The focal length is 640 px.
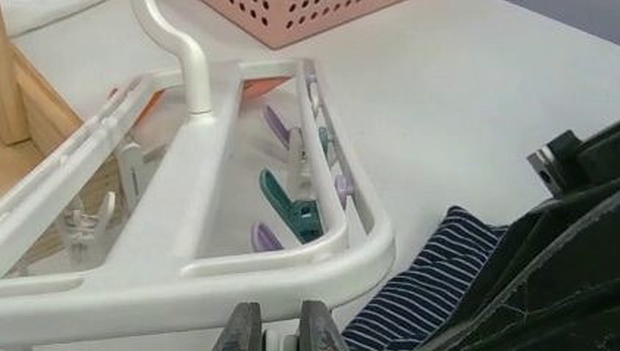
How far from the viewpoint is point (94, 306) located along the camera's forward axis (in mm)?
155

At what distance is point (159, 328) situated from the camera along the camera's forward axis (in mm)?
159

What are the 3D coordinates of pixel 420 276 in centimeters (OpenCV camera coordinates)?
(6.7, 6.2, 38.4)

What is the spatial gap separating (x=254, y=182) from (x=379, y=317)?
0.440 feet

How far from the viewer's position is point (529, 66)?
0.614 meters

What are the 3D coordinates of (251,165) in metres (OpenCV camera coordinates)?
(-0.041, -0.006, 0.449)

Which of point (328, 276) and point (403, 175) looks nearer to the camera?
point (328, 276)

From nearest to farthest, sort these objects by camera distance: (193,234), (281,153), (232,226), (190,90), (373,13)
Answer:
(193,234)
(190,90)
(232,226)
(281,153)
(373,13)

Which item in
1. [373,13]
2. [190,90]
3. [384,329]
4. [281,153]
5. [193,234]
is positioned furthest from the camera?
[373,13]

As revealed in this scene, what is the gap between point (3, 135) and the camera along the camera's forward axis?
1.375ft

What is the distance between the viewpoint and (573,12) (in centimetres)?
73.2

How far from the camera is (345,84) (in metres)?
0.546

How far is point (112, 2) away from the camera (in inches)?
23.24

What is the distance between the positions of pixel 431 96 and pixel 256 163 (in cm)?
18.4

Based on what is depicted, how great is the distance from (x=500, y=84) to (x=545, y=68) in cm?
6.5

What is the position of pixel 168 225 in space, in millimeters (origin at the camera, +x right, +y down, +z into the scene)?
(-44, 16, 196)

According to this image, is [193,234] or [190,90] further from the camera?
[190,90]

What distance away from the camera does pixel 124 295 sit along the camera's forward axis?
157 millimetres

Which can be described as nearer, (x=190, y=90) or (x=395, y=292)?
(x=190, y=90)

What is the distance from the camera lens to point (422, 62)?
1.941 feet

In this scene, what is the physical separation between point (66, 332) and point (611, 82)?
1.933 feet

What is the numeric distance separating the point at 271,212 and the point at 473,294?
0.206 m

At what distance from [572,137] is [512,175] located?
271 millimetres
